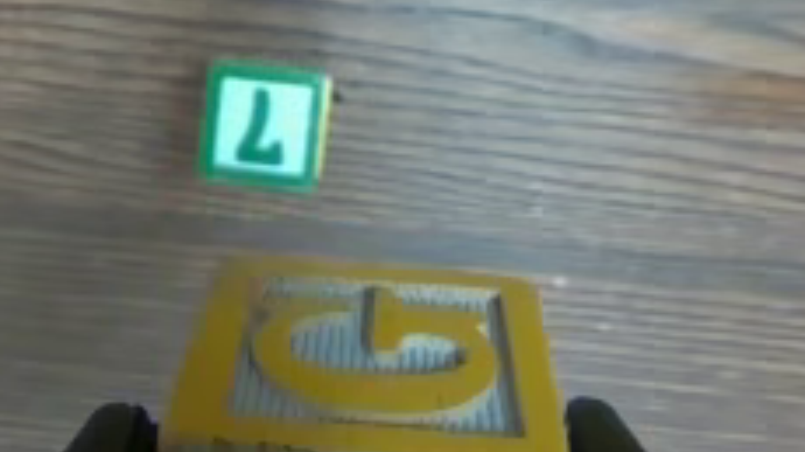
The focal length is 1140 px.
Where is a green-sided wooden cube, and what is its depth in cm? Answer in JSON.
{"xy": [267, 113], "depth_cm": 28.2}
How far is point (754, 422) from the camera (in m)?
0.349
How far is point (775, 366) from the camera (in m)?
0.348
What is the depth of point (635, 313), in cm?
34.7
